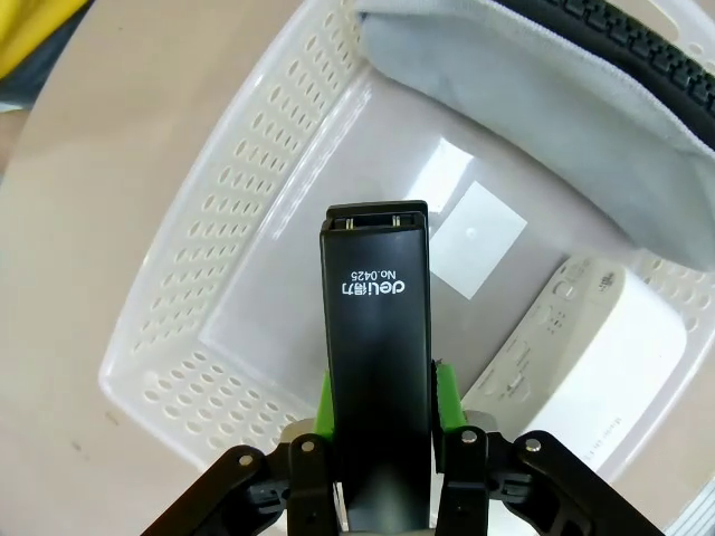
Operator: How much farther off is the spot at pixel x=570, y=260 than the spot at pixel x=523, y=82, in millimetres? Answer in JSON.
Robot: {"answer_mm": 64}
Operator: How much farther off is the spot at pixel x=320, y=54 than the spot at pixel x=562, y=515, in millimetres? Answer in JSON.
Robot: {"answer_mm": 71}
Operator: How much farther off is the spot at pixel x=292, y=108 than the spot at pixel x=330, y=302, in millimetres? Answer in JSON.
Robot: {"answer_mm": 54}
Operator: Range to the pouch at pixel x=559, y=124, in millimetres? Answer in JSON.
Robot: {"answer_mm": 139}
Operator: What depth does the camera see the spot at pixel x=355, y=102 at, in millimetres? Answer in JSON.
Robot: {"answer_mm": 195}
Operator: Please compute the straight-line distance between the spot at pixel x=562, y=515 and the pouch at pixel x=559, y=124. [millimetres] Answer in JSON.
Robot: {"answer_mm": 136}
